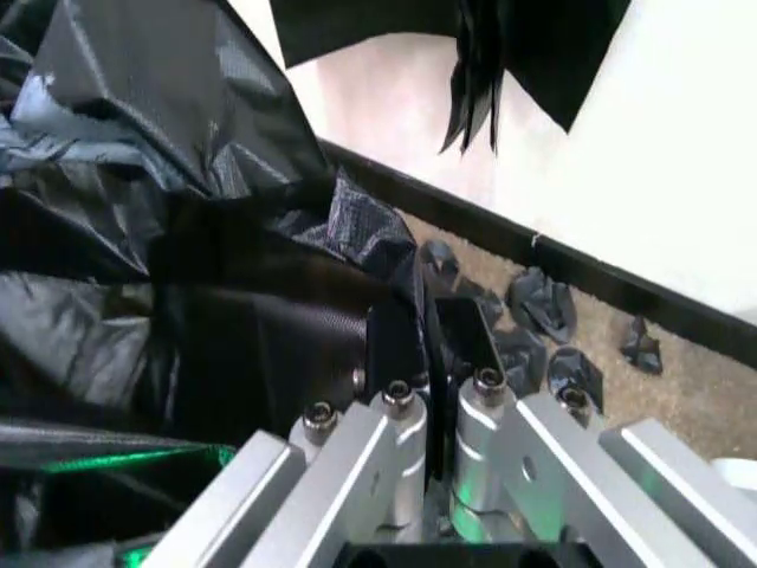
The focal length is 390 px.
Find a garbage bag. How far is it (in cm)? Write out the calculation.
Position in the image: (640, 349)
Edges: (627, 359), (656, 339)
Span in the image = √((656 − 627)² + (359 − 339)²) = 35 px
Physical span ≈ 4.2 cm
Depth = focal length × physical span ÷ span in the image = 390 × 4.2 ÷ 35 = 46.8 cm
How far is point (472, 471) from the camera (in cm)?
9.2
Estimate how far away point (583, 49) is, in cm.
28.0
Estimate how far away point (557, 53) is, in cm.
29.4
